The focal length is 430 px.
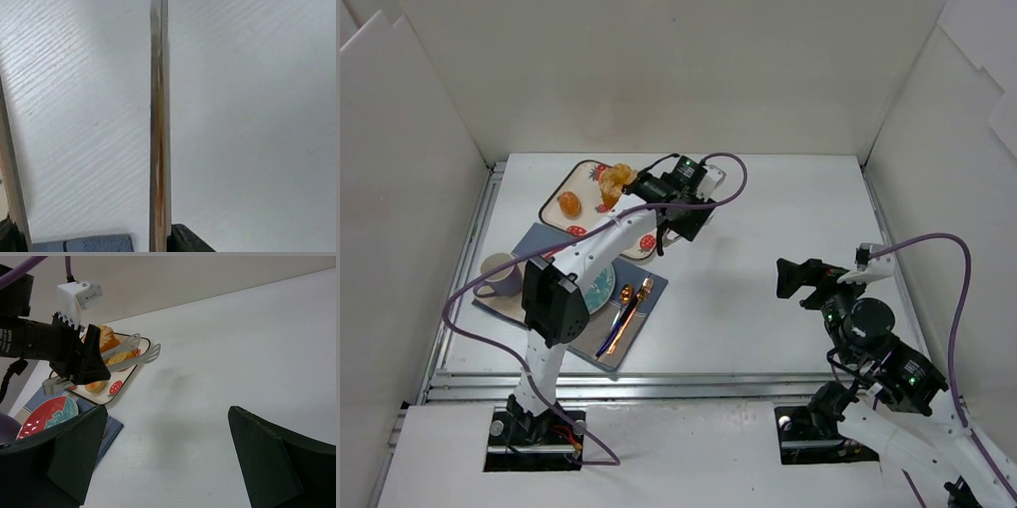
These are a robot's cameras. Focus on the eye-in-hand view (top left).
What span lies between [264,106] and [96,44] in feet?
0.389

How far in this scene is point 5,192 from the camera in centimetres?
29.4

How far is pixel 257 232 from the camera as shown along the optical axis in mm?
308

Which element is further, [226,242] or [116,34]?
[226,242]

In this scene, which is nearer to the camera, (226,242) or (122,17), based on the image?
(122,17)

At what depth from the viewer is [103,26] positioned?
287mm

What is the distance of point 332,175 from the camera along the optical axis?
30.3cm

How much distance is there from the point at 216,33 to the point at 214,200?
0.368 ft

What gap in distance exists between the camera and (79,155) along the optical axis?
29.8 centimetres

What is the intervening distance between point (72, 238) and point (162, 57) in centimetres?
14.5

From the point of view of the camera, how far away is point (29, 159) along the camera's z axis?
29.7 cm

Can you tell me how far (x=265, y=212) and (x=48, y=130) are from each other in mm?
163

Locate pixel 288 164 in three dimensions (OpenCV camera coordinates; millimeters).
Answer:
(81, 27, 302)

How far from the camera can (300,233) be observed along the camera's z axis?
30.8 cm

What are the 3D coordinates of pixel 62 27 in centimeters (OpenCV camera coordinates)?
(-7.0, -6.5, 28.6)

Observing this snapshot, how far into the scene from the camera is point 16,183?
0.294m

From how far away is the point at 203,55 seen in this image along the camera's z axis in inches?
11.47

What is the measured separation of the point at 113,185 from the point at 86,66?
8.5 cm

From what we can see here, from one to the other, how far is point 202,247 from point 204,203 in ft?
0.626

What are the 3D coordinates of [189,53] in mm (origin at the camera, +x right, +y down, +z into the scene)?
(13, -47, 291)
